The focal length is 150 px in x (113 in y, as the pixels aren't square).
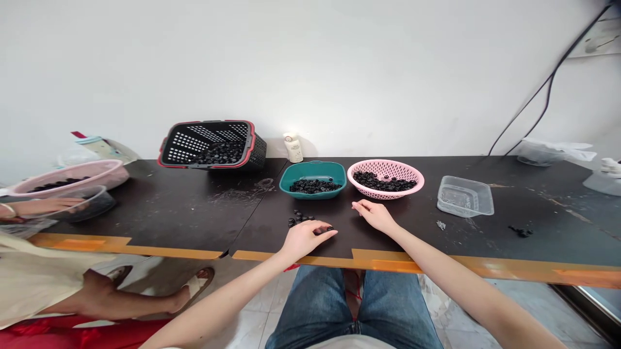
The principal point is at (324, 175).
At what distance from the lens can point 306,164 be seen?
586 millimetres

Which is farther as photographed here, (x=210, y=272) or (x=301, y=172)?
(x=210, y=272)

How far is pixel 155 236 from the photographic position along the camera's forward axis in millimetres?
426

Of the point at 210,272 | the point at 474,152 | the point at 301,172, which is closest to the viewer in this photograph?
the point at 301,172

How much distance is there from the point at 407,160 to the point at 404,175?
256 millimetres

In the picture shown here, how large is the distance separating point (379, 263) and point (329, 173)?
381 mm

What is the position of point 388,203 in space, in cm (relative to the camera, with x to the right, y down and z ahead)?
(20.7, 12.1, 49.3)

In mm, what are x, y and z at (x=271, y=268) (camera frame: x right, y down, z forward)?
(-100, 237, 291)

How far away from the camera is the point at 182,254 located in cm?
37.9

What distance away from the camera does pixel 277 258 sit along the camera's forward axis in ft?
1.017

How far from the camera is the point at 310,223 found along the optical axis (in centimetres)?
35.3

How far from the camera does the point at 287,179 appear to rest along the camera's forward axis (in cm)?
52.9

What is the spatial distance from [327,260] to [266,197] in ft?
1.067

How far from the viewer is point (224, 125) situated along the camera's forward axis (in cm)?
59.0

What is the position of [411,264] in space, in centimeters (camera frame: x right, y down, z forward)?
(18.6, 25.3, 32.7)

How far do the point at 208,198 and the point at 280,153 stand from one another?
1.257ft

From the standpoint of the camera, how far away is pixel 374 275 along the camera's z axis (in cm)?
46.2

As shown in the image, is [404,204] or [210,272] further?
[210,272]

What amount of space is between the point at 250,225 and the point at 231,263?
3.066ft

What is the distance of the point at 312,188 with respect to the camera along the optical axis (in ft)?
1.719

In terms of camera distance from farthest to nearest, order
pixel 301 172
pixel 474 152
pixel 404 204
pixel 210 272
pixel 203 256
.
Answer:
pixel 210 272 → pixel 474 152 → pixel 301 172 → pixel 404 204 → pixel 203 256

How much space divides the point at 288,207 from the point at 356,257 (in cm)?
26.1
